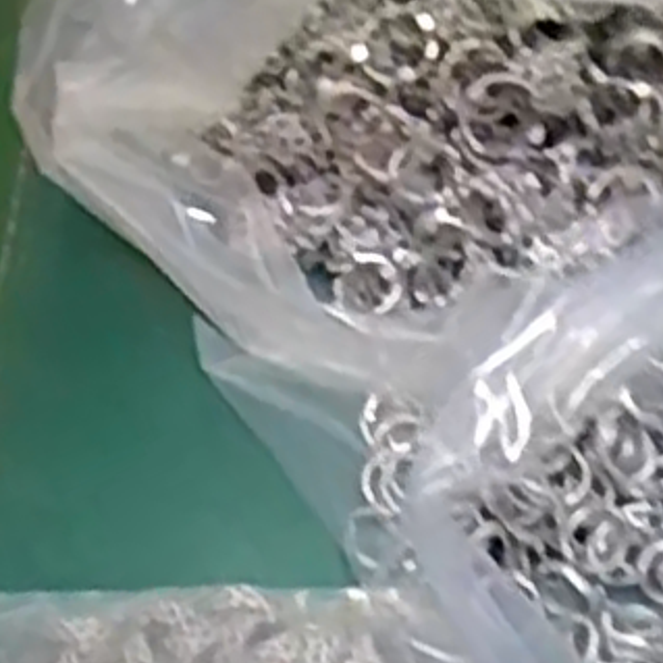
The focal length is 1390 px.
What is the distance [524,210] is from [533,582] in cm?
10.7

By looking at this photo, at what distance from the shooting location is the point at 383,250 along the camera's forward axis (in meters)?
0.427

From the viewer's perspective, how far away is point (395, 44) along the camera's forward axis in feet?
1.510

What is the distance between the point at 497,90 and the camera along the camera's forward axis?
16.78 inches

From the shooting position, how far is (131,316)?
43.1 centimetres

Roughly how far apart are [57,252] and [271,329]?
3.21 inches

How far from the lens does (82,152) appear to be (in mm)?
404

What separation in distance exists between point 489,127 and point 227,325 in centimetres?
10.2

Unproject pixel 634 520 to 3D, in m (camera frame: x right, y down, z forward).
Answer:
(0.084, 0.052, 0.389)

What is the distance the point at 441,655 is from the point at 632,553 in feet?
0.205

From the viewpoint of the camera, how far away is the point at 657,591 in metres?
0.386

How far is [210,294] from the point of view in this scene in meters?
0.420

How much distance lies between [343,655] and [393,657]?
1.3 centimetres

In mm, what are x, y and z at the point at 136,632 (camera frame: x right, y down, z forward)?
(-52, 80, 368)

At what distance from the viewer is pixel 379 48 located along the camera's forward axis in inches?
17.42

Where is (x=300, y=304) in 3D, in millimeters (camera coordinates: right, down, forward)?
(-9, -8, 411)

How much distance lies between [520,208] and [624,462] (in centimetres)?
7.9

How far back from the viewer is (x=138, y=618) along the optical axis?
369 millimetres
